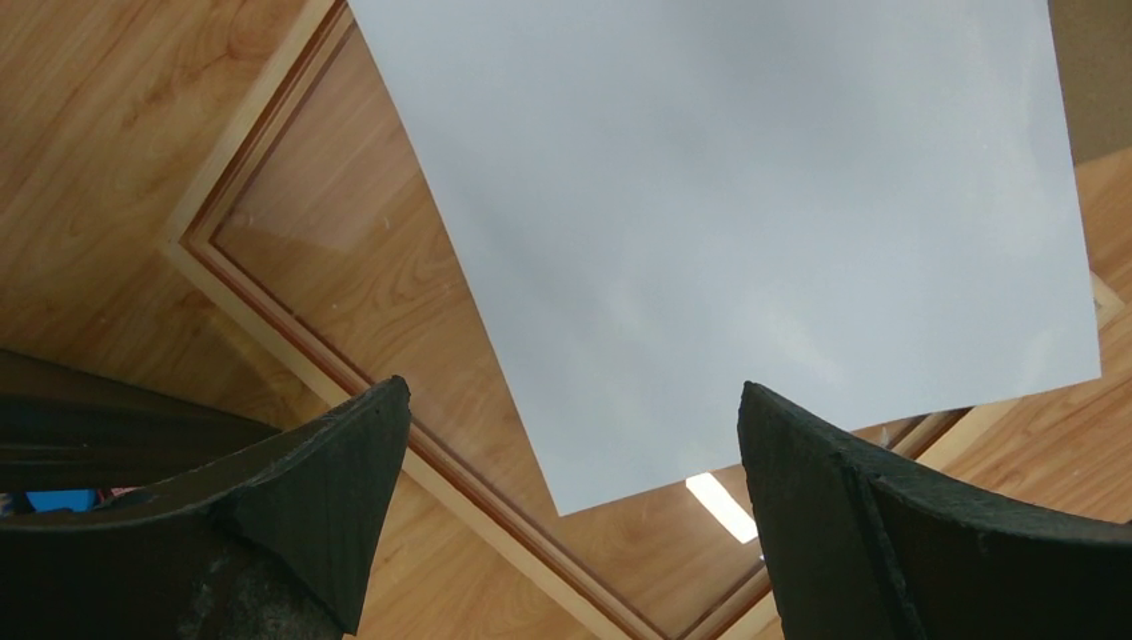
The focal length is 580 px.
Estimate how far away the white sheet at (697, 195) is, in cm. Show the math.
Actual span ≈ 32.8 cm
Edges: (459, 257), (1060, 102)
Span in pixels = √((1060 − 459)² + (257 − 102)²) = 621 px
Depth = focal length × actual span / span in pixels = 580 × 32.8 / 621 = 30.6 cm
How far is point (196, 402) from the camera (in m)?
0.39
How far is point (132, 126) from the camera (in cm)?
36.6
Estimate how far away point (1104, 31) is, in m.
0.28
